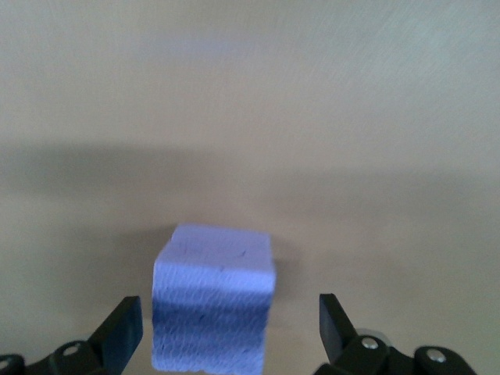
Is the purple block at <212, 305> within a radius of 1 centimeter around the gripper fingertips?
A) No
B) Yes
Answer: A)
